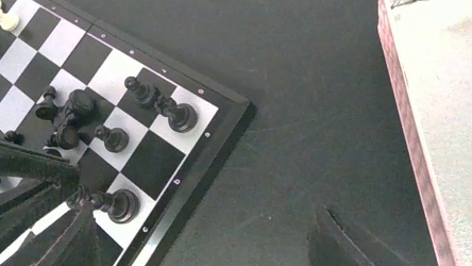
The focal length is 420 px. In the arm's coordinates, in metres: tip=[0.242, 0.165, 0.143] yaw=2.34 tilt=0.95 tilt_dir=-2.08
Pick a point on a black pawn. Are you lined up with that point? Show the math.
Black pawn: at (115, 138)
Where the gripper would land if it went straight down: (302, 260)
Error right in the picture ≈ -0.099 m
Error up in the picture ≈ 0.068 m
Picture right, in the arm's axes = (cos(yaw), sin(yaw)) = (cos(2.34), sin(2.34)) = (-0.696, 0.718)
Picture up, in the arm's axes = (-sin(yaw), cos(yaw)) = (-0.718, -0.696)
Move = error right × picture right + error up × picture up = -0.099 × (-0.696, 0.718) + 0.068 × (-0.718, -0.696) = (0.020, -0.118) m
Target = tip + move = (0.242, 0.165) + (0.020, -0.118) = (0.262, 0.047) m
Distance to move = √(0.020² + (-0.118)²) = 0.120 m
Lined up (within 0.02 m)? 0.120 ≥ 0.02, so no
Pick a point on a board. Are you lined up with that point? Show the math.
Board: at (61, 48)
Where the gripper would land if it went straight down: (302, 260)
Error right in the picture ≈ -0.160 m
Error up in the picture ≈ 0.149 m
Picture right, in the arm's axes = (cos(yaw), sin(yaw)) = (cos(2.34), sin(2.34)) = (-0.696, 0.718)
Picture up, in the arm's axes = (-sin(yaw), cos(yaw)) = (-0.718, -0.696)
Move = error right × picture right + error up × picture up = -0.160 × (-0.696, 0.718) + 0.149 × (-0.718, -0.696) = (0.004, -0.219) m
Target = tip + move = (0.242, 0.165) + (0.004, -0.219) = (0.246, -0.054) m
Distance to move = √(0.004² + (-0.219)²) = 0.219 m
Lined up (within 0.02 m)? 0.219 ≥ 0.02, so no
